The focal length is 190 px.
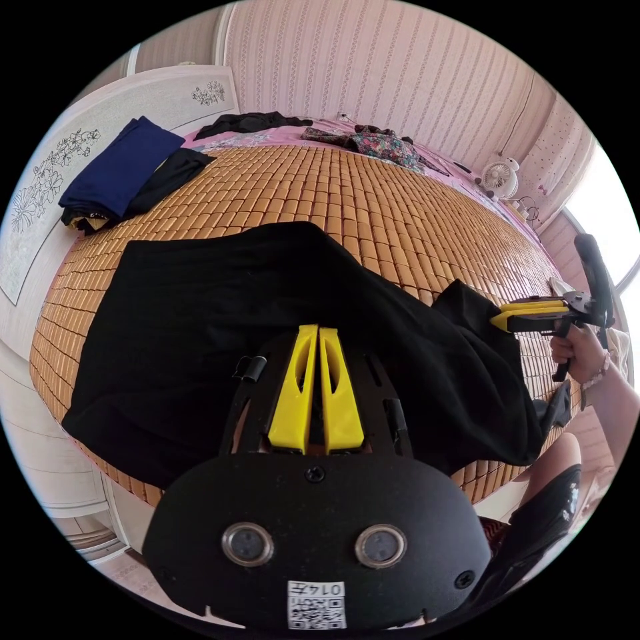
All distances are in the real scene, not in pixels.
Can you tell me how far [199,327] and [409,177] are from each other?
0.657 m

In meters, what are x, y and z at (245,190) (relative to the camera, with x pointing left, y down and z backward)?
(0.144, -0.252, -0.278)

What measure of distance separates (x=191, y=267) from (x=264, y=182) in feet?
0.780

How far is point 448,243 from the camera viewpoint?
0.294 metres

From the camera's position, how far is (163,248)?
190 mm

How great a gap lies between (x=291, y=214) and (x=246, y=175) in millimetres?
200

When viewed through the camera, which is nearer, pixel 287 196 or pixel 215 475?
pixel 215 475

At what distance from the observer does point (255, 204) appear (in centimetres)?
26.2

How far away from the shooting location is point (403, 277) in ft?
0.734

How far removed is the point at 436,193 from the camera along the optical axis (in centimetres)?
40.6

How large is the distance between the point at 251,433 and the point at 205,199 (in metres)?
0.391

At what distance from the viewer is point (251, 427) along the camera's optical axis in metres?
0.062

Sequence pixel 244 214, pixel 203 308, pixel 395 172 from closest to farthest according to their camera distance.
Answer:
pixel 203 308 → pixel 244 214 → pixel 395 172

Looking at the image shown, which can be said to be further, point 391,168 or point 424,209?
point 391,168

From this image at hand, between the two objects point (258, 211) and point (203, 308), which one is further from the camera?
point (258, 211)

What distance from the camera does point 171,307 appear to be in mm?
163

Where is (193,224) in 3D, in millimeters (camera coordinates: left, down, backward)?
(206, -162, -230)

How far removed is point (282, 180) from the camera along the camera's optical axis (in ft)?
0.995

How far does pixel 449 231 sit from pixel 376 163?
0.338 m

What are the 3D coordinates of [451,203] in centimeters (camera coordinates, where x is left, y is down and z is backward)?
(-37.0, -35.0, -39.2)

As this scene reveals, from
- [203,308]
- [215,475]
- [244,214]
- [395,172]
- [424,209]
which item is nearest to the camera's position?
[215,475]

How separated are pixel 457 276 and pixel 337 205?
0.761 ft

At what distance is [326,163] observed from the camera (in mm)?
369
